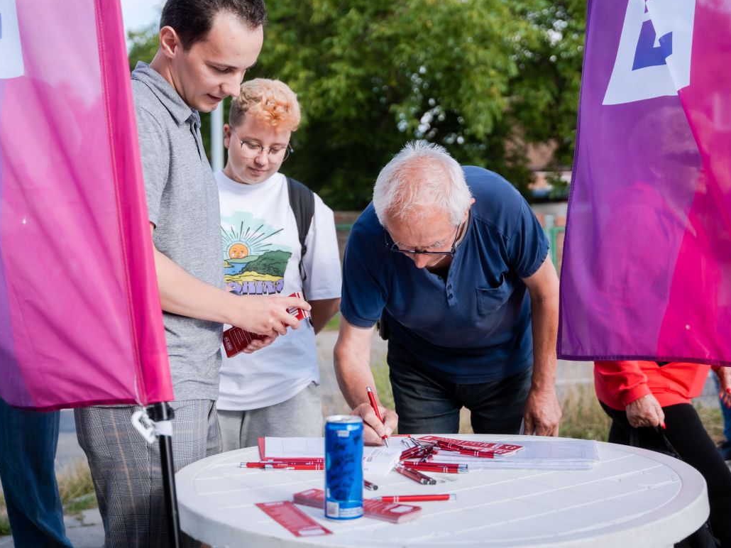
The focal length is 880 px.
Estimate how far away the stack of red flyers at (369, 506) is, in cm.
181.8
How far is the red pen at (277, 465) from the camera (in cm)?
227.5
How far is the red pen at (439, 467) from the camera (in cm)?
225.0
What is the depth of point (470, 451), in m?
2.401
